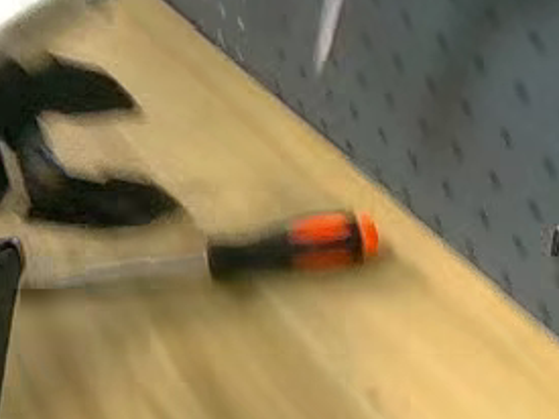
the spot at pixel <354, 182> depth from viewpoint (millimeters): 450
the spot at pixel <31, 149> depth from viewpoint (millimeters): 319
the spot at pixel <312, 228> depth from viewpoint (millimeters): 403
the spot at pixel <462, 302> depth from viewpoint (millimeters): 391
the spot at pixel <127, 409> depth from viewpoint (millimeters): 345
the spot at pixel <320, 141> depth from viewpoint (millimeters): 474
